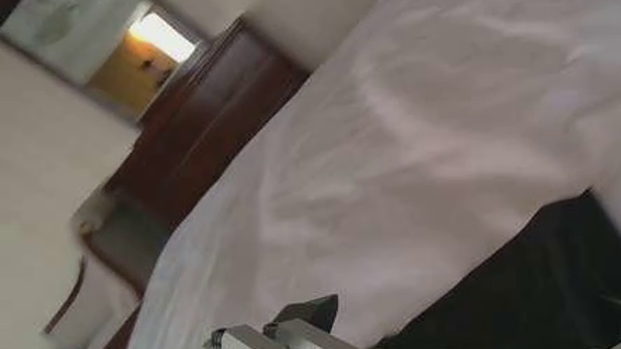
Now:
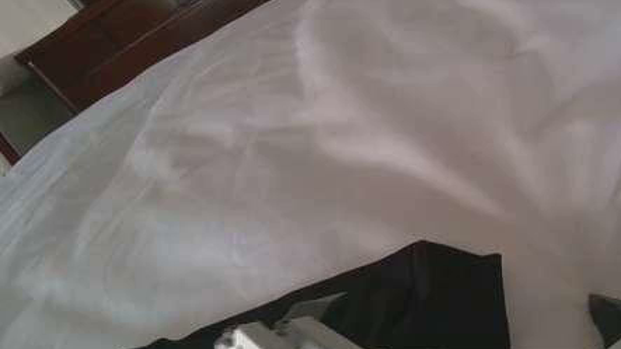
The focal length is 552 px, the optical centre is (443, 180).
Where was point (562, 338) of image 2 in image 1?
out of view
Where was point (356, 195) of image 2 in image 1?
[484, 200]
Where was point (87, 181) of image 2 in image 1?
[239, 264]
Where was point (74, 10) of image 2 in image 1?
[138, 131]
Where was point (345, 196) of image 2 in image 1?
[475, 204]
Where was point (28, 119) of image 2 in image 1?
[128, 239]
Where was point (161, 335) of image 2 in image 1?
[378, 338]
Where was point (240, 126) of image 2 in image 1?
[356, 182]
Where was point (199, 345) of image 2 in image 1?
[417, 329]
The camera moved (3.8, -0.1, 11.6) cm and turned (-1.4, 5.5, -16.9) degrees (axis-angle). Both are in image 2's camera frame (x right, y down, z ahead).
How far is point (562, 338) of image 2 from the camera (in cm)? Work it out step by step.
In image 1: out of view, so can't triangulate
Estimated depth ≈ 17.5 cm
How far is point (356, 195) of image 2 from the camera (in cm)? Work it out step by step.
In image 1: (484, 200)
Lens distortion: small
Corrected for the turn = (484, 200) rotated by (1.4, -5.5, 16.9) degrees = (426, 190)
Shift in x = 426 - 356 = 70 px
Pixels from centre = 426 - 443 = -17 px
Depth = (focal length × move right - pixels from centre × move ahead) / shift = (552 × 3.8 - (-17) × 11.6) / 70 = (2097.6 - (-197.2)) / 70 = 2294.8 / 70 = 32.8 cm
